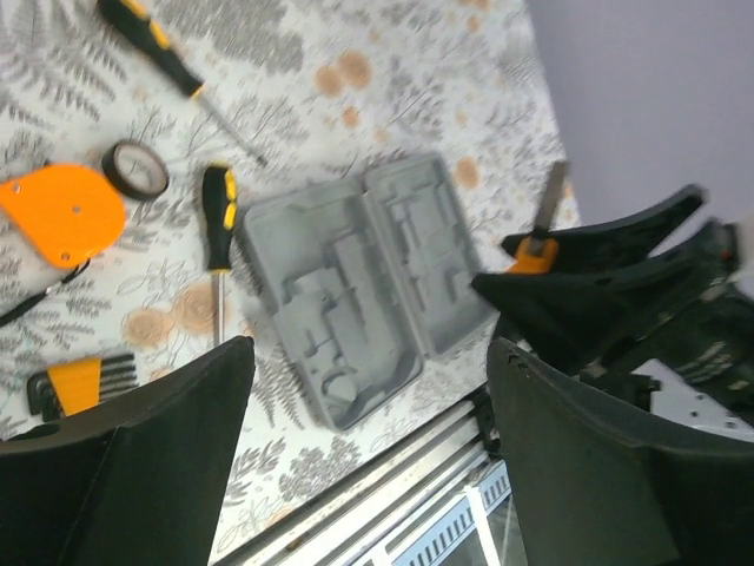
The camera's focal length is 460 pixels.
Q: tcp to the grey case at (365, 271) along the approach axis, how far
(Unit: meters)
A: Roughly 0.20 m
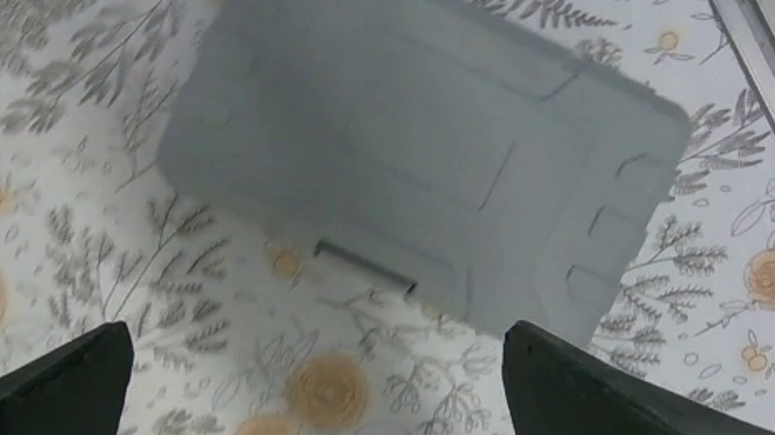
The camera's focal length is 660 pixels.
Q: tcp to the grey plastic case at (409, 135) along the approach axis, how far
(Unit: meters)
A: Roughly 0.12 m
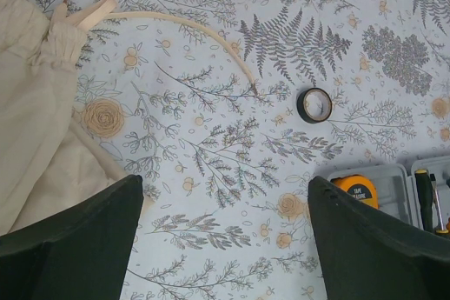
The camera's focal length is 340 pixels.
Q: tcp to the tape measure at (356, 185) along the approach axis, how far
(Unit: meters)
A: Roughly 0.13 m
